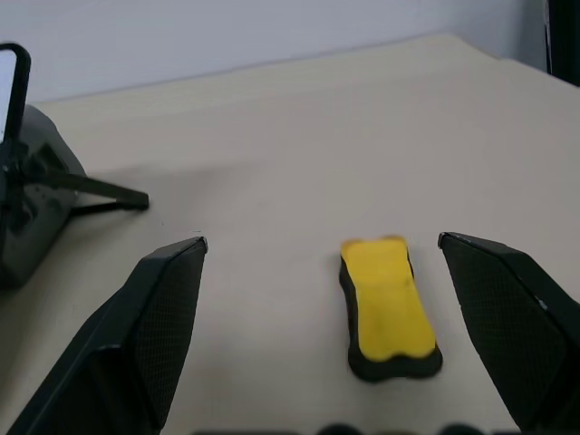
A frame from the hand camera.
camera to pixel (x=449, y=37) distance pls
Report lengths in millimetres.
564 millimetres
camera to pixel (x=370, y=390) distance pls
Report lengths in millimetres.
151 millimetres
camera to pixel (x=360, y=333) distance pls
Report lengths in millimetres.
156 millimetres
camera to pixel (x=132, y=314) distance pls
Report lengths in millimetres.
63 millimetres
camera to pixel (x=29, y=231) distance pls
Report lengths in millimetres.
237 millimetres
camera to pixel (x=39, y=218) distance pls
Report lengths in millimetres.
247 millimetres
